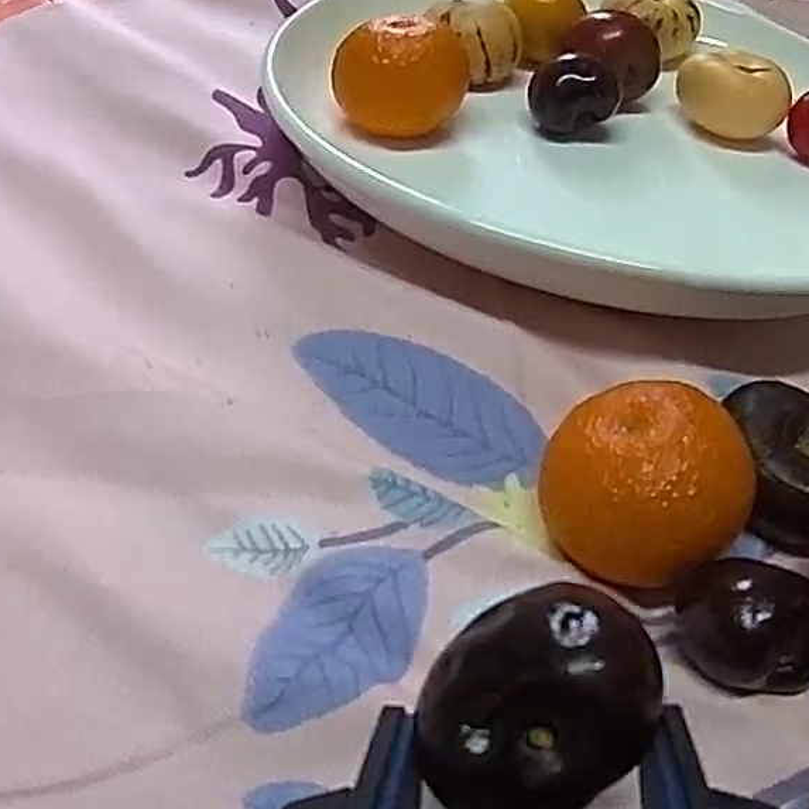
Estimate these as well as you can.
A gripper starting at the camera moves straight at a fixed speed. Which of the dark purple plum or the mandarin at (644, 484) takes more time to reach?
The mandarin.

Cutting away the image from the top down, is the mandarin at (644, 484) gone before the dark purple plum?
Yes.

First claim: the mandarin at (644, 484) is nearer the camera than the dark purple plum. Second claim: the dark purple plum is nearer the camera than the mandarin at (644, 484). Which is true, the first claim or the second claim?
The second claim.

